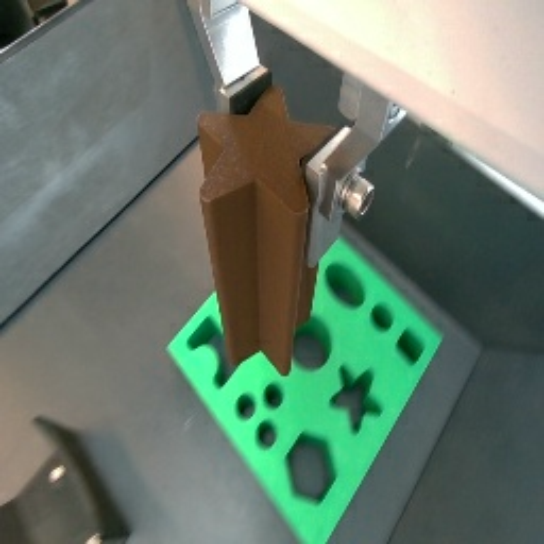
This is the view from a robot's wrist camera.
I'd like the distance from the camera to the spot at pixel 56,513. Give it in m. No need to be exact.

About 0.37 m.

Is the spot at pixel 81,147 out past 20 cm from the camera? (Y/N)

Y

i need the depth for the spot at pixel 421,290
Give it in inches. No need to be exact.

About 18 in from the camera.

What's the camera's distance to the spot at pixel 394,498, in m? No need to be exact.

Somewhere near 0.37 m.

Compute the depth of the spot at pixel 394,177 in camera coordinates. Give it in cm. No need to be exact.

Approximately 42 cm.

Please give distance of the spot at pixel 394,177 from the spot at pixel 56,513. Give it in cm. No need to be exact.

Looks like 50 cm.

